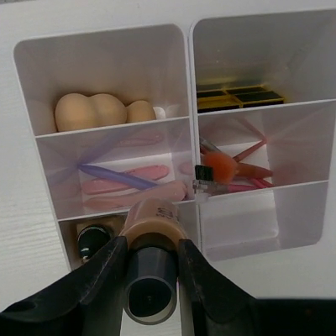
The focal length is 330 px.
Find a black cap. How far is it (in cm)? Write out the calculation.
Location: (150, 288)
Edge pixels: (150, 324), (152, 247)
Size in the image = √((152 - 150)² + (324 - 247)²) = 77 px
True size ≈ 2.9 cm
Depth = focal length × true size / size in the image = 330 × 2.9 / 77 = 12.4 cm
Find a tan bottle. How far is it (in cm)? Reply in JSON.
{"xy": [153, 225], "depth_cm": 14.4}
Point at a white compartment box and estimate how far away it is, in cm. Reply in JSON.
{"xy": [261, 239], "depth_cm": 31.2}
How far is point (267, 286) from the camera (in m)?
0.32
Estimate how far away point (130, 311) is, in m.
0.12
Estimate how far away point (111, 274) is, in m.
0.10
